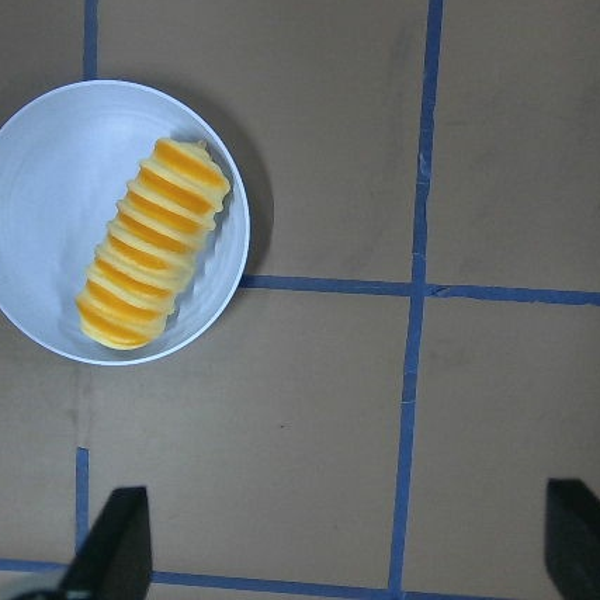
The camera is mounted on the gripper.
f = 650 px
how far till the fingertips are even with the bread located at 153,246

approx. 28.5 cm

How far left or right should I steer the arm to line up with the bread located at 153,246?

10.8 cm left

Tell me whether the plate located at 33,221 sits left of the fingers.

yes

In the direction the gripper is pointing, how far off is the plate located at 33,221?

approx. 32.9 cm

tell me up or down in the wrist image to point at the bread located at 153,246

up

Do the fingers need to come up or go down in the wrist cam's view to aim at the plate located at 33,221?

up

